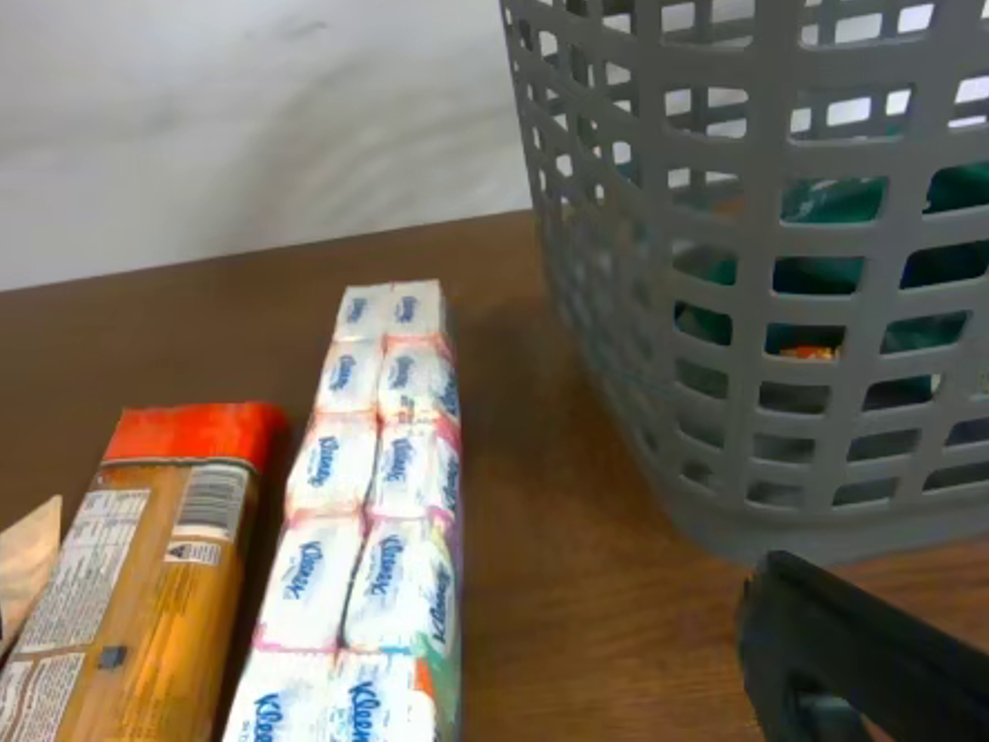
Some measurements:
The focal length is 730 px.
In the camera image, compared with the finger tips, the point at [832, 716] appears lower.
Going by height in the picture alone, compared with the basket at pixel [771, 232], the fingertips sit lower.
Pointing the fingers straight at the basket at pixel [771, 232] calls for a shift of 9.8 centimeters right and 1.6 centimeters up.
